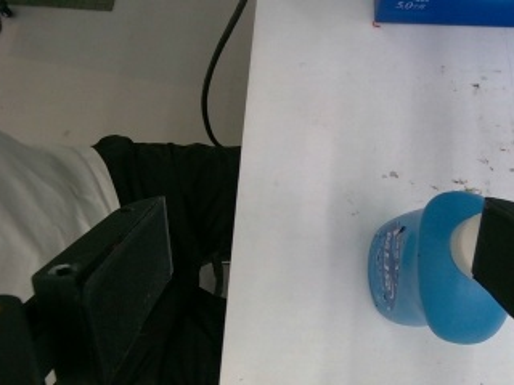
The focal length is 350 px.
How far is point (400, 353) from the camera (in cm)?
32.1
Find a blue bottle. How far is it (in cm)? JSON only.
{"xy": [424, 294], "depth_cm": 18.8}
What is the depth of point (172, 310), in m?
0.421
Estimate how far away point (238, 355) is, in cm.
32.6
